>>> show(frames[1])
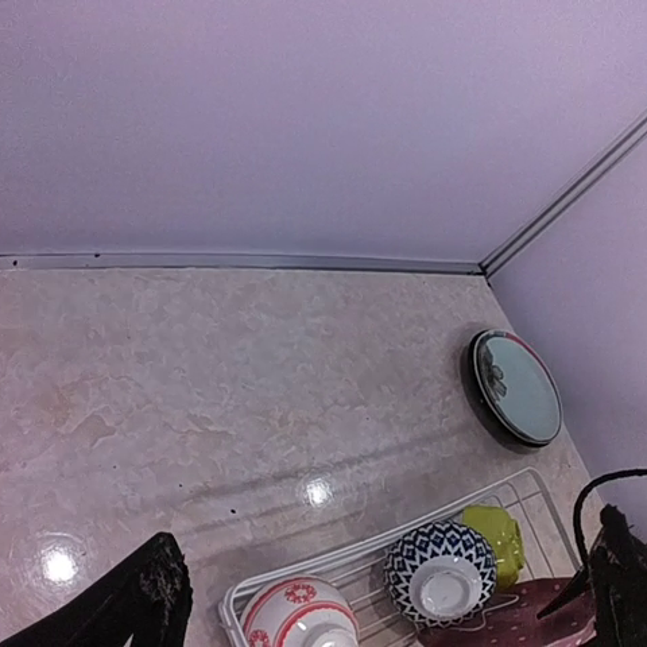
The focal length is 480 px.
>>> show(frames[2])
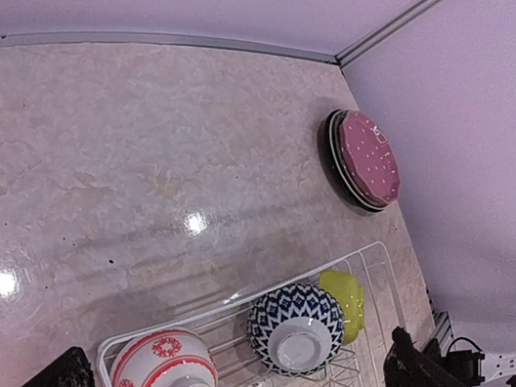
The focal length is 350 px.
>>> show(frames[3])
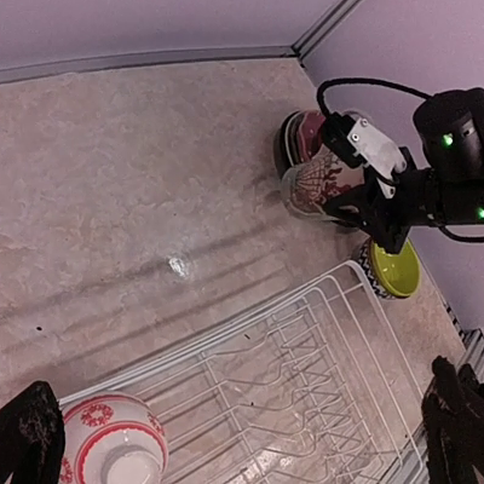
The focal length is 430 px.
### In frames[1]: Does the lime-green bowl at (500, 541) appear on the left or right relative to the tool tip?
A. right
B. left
A

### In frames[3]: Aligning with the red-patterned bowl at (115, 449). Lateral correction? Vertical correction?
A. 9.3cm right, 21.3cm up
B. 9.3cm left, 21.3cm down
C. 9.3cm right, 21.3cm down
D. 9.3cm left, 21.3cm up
B

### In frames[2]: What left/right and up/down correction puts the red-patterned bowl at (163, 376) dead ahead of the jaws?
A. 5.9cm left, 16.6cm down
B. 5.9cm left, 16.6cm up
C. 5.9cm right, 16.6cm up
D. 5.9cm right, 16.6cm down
A

